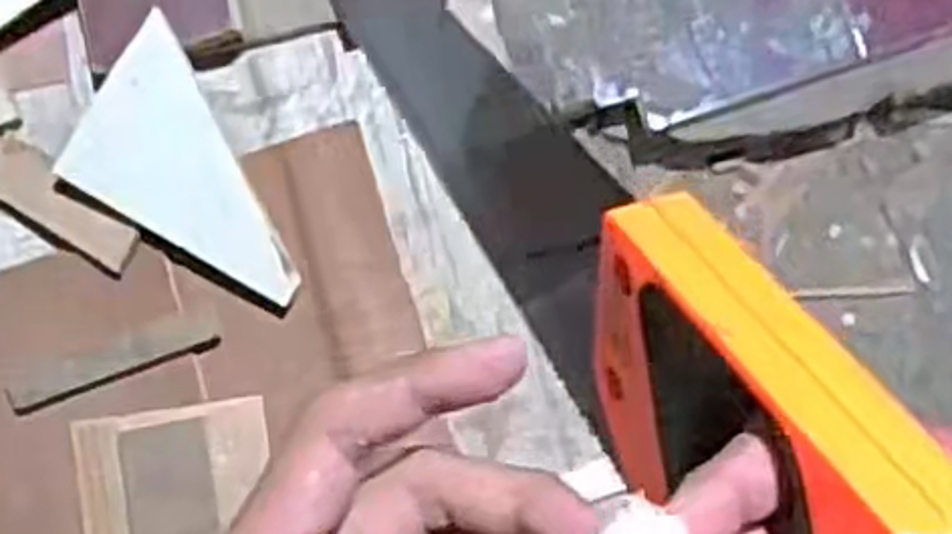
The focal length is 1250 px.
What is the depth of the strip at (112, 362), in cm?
73.4
